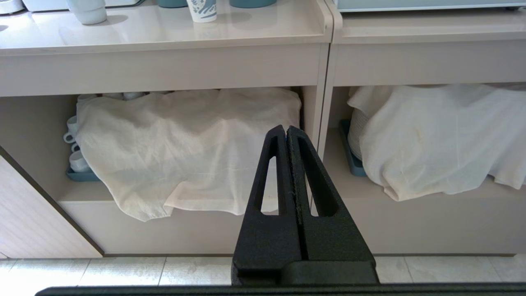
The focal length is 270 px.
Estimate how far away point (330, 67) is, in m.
0.528
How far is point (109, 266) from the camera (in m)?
1.092
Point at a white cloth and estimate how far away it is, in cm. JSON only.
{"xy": [172, 144], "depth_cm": 79.9}
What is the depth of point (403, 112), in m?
0.709
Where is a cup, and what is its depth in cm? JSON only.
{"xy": [79, 165], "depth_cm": 88.4}
